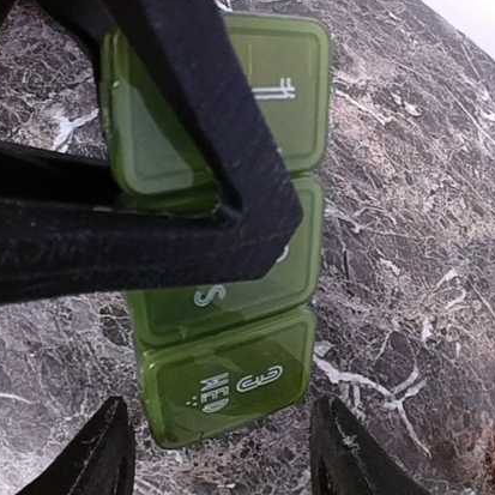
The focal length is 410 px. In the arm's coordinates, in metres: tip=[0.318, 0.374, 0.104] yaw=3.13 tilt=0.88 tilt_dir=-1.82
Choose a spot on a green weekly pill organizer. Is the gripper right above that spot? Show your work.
Green weekly pill organizer: pixel (223, 350)
Where the gripper would land: (222, 416)
Gap right in the image ≈ -0.006 m
Gap up in the image ≈ 0.016 m
Image right, in the arm's axes = (cos(yaw), sin(yaw)) = (cos(3.13), sin(3.13)) = (-1.000, 0.012)
Image up, in the arm's axes = (-sin(yaw), cos(yaw)) = (-0.012, -1.000)
Move = gap right × image right + gap up × image up = -0.006 × (-1.000, 0.012) + 0.016 × (-0.012, -1.000) = (0.006, -0.016) m
New position = tip + move = (0.318, 0.374) + (0.006, -0.016) = (0.324, 0.358) m
Length of the move = √(0.006² + (-0.016)²) = 0.017 m
Lined up (within 0.02 m)? 0.017 < 0.02, so yes
